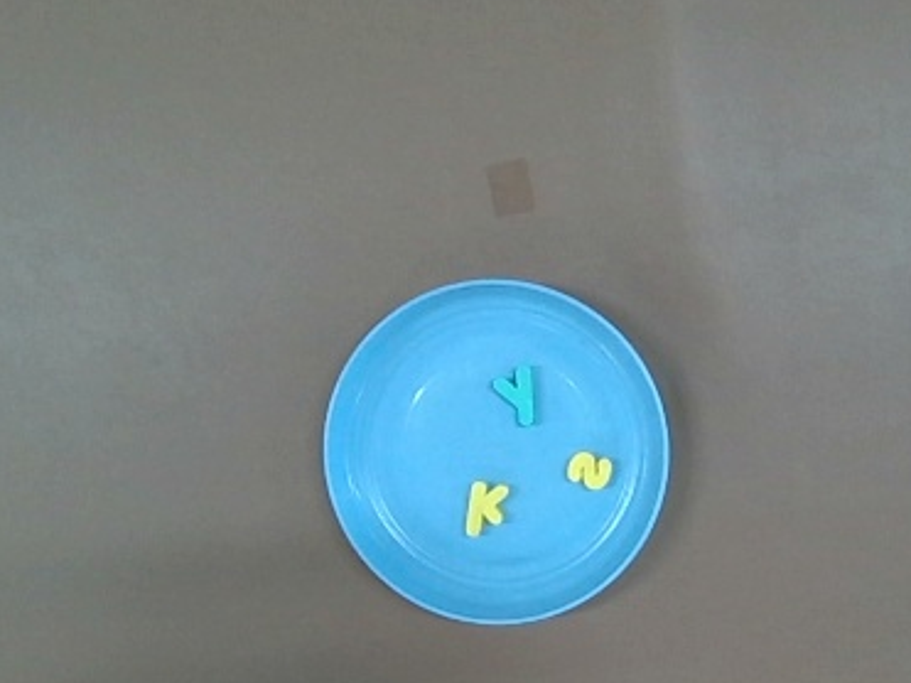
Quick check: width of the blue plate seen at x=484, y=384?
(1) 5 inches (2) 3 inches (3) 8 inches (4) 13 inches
(3)
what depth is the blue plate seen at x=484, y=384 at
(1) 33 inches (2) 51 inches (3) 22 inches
(3)
